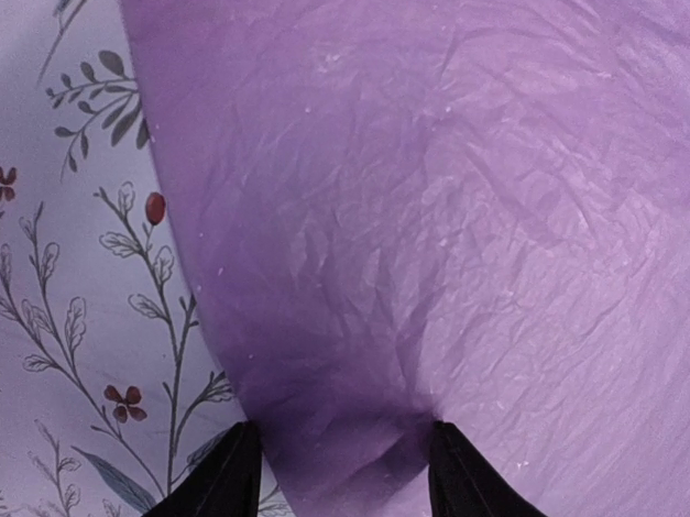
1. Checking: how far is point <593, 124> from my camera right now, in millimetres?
About 91 millimetres
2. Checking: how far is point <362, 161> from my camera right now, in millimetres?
About 88 millimetres
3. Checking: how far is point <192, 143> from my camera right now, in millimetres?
About 83 millimetres
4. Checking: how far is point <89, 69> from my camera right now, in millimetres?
About 77 millimetres
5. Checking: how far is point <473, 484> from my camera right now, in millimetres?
About 62 millimetres
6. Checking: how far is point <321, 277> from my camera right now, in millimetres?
About 91 millimetres
